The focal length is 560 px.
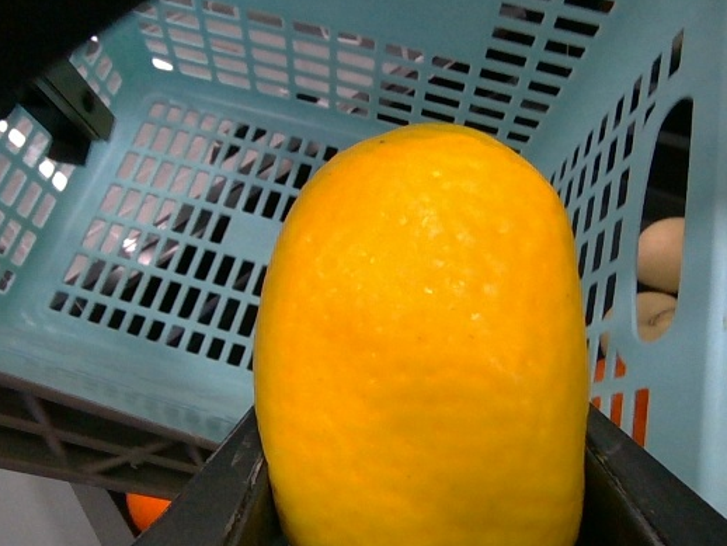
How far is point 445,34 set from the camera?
0.321 metres

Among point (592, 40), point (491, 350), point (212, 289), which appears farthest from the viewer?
point (212, 289)

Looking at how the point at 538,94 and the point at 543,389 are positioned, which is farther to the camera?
the point at 538,94

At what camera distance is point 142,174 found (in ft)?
1.307

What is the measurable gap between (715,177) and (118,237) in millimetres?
348

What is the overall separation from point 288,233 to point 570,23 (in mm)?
291

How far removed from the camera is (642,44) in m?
0.274

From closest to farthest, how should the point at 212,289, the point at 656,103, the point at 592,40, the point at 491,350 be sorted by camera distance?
the point at 491,350 < the point at 656,103 < the point at 592,40 < the point at 212,289

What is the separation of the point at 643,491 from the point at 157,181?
1.268ft

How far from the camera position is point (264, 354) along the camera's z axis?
0.242 feet

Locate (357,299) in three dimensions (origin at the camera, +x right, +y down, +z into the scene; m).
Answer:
(-0.001, 0.003, 0.065)

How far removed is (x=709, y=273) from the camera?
0.607 feet

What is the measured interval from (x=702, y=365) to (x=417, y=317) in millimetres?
152

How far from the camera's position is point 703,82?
223mm

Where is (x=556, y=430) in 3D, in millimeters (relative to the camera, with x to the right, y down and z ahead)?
(23, 19, 66)

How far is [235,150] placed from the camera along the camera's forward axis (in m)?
0.412

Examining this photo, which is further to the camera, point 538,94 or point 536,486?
point 538,94

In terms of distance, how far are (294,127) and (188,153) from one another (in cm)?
7.9

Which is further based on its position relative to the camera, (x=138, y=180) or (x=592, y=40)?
(x=138, y=180)

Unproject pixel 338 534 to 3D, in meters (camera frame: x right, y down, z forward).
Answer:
(-0.003, 0.031, 0.066)

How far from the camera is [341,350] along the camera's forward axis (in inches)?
2.58

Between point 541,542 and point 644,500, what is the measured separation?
0.045ft

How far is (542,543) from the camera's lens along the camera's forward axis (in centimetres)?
6.8
